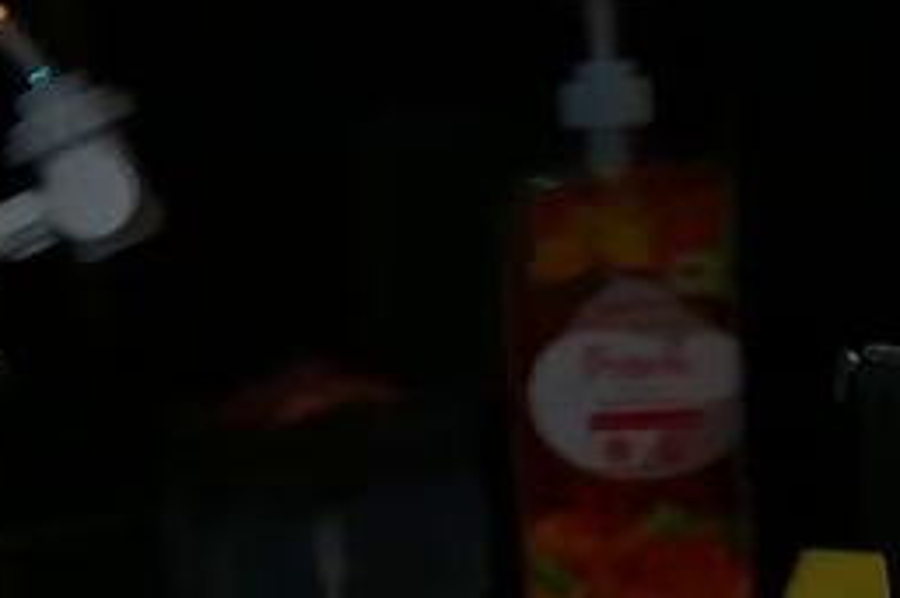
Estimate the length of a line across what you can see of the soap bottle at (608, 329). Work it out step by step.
Physical size ≈ 7.9 cm
Endpoints: (510, 335), (734, 323)
Size in the image = √((734 - 510)² + (335 - 323)²) = 224 px
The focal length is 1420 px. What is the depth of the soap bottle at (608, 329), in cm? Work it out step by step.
Distance from the camera = focal length · physical size / size in the image = 1420 · 7.9 / 224 = 50.1 cm
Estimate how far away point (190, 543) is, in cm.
58.0
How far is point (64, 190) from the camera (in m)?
0.434
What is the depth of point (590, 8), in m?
0.516
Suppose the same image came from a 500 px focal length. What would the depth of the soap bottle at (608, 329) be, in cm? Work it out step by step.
Distance from the camera = focal length · physical size / size in the image = 500 · 7.9 / 224 = 17.6 cm
